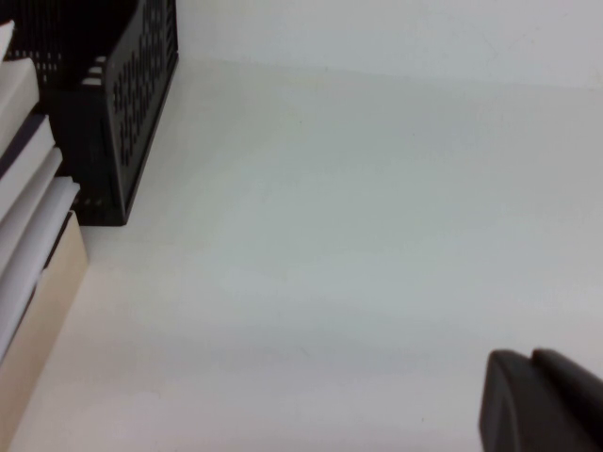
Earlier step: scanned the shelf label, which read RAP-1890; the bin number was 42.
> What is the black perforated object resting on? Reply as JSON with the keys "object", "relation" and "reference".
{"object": "black perforated object", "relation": "on", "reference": "white surface"}
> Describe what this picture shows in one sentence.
A mostly empty white surface with a black perforated holder and some pale, flat-edged items at the left, and a dark gripper finger at the lower right.
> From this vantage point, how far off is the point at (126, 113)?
~0.350 m
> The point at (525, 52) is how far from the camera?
~0.546 m
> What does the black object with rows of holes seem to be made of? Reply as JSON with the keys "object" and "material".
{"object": "black object with rows of holes", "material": "plastic or metal"}
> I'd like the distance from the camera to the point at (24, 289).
~0.262 m
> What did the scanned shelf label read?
RAP-1890
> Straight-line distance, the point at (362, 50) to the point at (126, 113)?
~0.275 m
